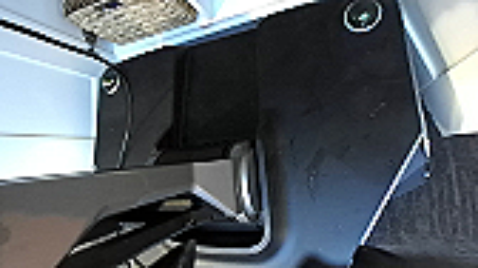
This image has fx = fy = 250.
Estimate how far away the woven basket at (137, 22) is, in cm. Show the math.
Physical size ≈ 30.3 cm
Edge pixels: (75, 22), (186, 22)
Size in pixels = 186 - 75 = 111 px
Distance = focal length · physical size / size in pixels = 250 · 30.3 / 111 = 68.2 cm
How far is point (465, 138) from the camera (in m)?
0.544
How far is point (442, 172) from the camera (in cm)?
55.9
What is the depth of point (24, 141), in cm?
62.6
